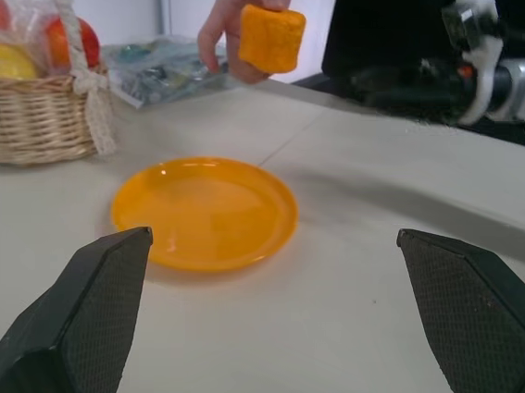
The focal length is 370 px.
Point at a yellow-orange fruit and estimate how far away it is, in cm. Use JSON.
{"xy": [270, 33], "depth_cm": 32.7}
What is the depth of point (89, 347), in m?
0.064
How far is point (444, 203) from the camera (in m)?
0.444
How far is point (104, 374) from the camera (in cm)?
6.9
